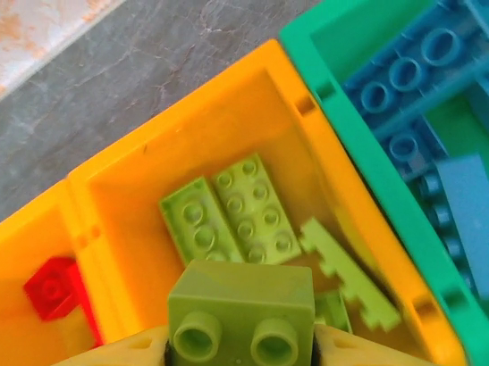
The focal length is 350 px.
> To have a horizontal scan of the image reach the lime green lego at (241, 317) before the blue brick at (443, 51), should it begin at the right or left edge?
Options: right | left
left
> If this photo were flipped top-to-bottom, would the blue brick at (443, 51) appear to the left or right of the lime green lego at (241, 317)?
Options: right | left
right
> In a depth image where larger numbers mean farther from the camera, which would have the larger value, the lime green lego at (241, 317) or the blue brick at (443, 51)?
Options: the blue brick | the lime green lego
the blue brick
